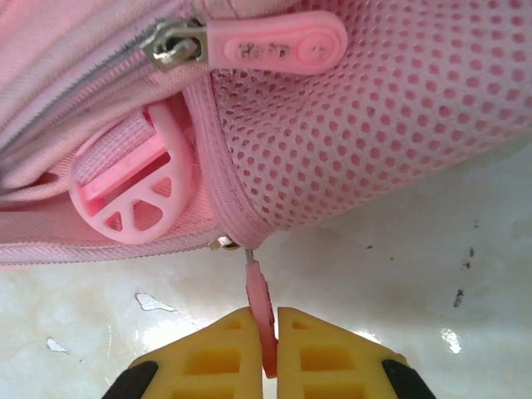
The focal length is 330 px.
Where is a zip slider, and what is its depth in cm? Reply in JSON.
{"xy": [303, 43], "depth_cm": 6.7}
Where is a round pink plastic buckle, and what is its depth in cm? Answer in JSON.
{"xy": [113, 216], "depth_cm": 8.5}
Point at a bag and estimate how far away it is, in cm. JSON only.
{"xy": [161, 133], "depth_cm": 7.9}
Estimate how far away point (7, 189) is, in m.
0.093
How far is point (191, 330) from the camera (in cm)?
12.8
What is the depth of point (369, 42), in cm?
7.0
